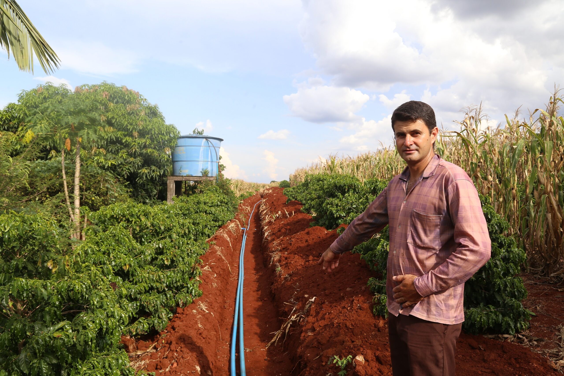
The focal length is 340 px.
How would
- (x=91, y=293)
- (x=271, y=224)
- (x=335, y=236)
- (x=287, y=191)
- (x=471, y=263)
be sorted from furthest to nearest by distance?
(x=287, y=191), (x=271, y=224), (x=335, y=236), (x=91, y=293), (x=471, y=263)

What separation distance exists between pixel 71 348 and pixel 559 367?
3.89 m

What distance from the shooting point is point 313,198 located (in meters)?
10.6

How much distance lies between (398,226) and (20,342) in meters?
2.72

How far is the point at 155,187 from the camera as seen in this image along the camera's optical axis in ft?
46.6

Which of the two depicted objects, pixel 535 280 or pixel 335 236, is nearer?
pixel 535 280

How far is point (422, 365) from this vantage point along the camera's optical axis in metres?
1.60

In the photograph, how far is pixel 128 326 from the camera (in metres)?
3.90

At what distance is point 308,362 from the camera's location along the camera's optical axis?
347cm

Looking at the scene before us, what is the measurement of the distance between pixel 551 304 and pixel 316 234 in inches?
159

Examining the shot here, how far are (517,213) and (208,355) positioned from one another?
4.65 metres

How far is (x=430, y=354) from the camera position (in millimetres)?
1592

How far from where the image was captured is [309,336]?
390 centimetres

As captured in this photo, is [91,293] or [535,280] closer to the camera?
[91,293]

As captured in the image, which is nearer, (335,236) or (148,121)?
(335,236)

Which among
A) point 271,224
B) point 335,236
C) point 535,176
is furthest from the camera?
point 271,224

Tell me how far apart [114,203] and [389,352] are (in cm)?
935

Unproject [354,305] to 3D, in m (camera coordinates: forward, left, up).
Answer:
(3.90, -0.83, -1.36)

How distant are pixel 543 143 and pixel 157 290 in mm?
5253

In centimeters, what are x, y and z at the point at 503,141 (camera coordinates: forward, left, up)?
(575, -375, 78)

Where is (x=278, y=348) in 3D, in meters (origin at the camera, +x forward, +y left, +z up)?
(4.58, 0.04, -2.17)

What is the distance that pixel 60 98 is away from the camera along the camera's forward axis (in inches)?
393

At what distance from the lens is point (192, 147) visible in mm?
14617
